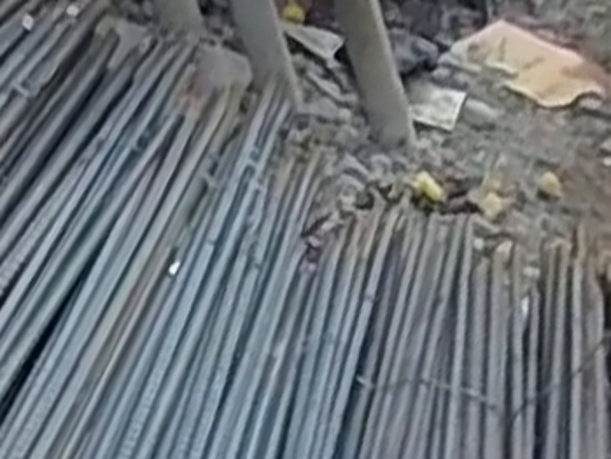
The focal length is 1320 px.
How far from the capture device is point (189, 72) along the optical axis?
1.121 metres

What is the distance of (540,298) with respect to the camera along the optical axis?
1.012 meters

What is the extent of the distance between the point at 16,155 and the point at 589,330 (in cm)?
43.8

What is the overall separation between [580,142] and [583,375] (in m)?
0.440

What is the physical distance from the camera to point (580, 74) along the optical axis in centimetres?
135.7

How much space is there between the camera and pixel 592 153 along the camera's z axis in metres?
1.278

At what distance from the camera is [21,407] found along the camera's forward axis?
83.4 cm

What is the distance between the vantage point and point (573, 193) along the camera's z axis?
1.242 metres

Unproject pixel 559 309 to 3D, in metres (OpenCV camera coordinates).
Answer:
(0.186, 0.059, 0.995)

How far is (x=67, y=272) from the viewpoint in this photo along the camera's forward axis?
3.036 ft

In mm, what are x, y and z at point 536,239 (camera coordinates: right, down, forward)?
(201, 9, 1188)

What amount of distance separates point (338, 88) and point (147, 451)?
59.7 centimetres

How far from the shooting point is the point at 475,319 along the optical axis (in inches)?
37.08

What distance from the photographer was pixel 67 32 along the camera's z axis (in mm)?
1144

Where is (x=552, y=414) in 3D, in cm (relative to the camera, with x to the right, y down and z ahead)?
(16.2, 12.3, 88.8)
